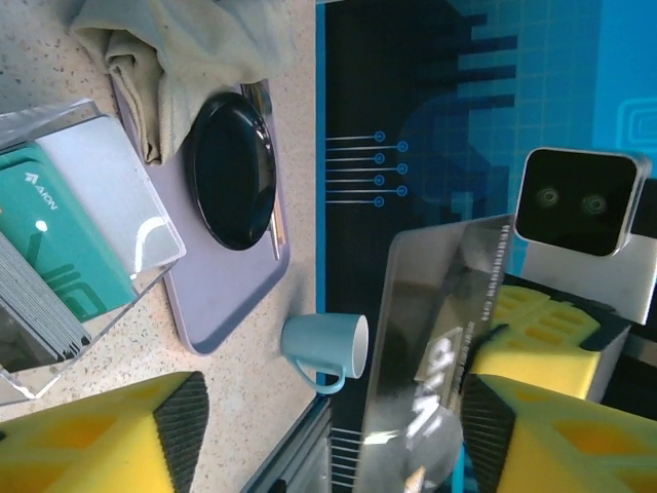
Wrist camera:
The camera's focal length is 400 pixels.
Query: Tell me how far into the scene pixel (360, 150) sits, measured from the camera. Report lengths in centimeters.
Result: 69.9 cm
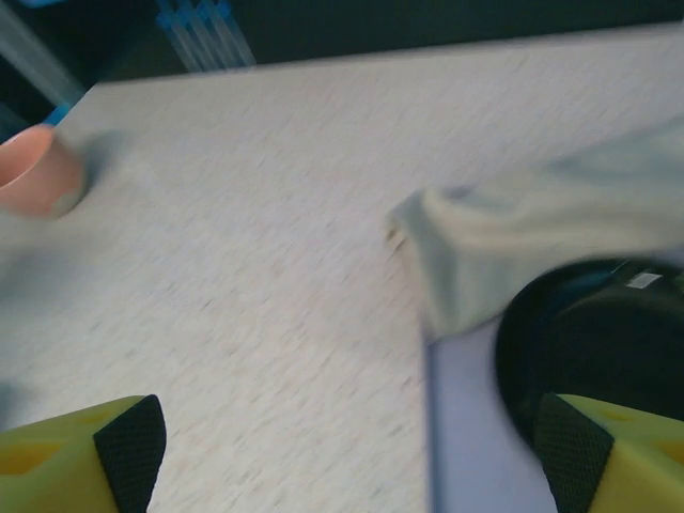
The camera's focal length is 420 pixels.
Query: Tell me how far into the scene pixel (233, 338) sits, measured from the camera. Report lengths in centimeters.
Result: 35.1 cm
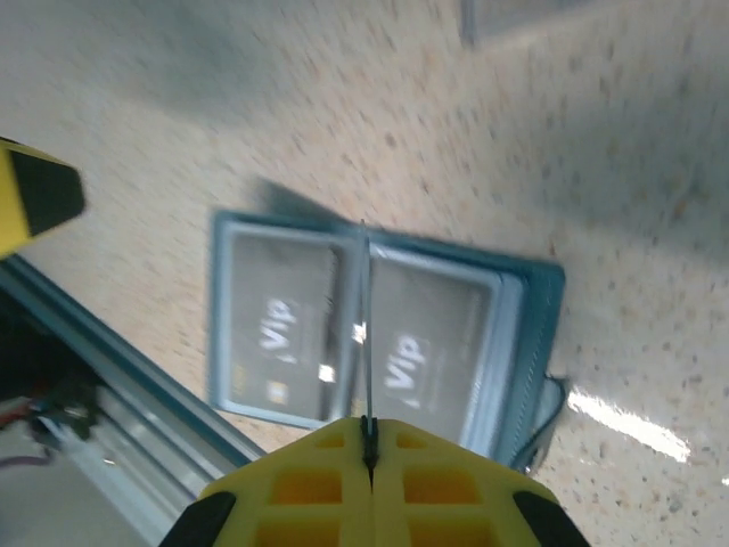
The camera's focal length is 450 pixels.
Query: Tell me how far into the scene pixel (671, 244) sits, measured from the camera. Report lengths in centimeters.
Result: 13.7 cm
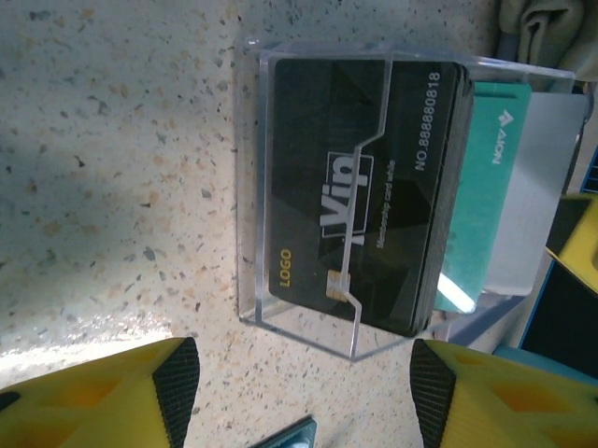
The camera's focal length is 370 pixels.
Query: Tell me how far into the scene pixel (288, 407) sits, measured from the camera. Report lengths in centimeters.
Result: 19.0 cm
